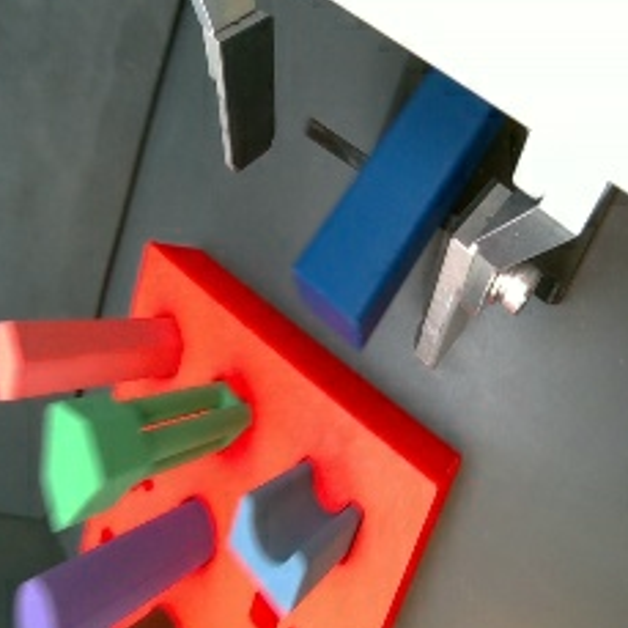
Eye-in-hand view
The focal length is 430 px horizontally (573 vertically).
Q: What is the depth value of pixel 503,505 in inches? Roughly is fine. Return JSON.
A: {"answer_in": 9}
Q: Which is nearer in depth, pixel 4,338 or pixel 185,119? Return JSON.
A: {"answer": "pixel 4,338"}
Q: In three-dimensional space, how far apart are pixel 15,607 and pixel 514,355 in inches? Roughly is fine. Return JSON.
A: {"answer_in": 19}
Q: Tell me the distance between the camera and pixel 15,607. (in inches) Roughly is fine. Return JSON.
A: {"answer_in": 16}
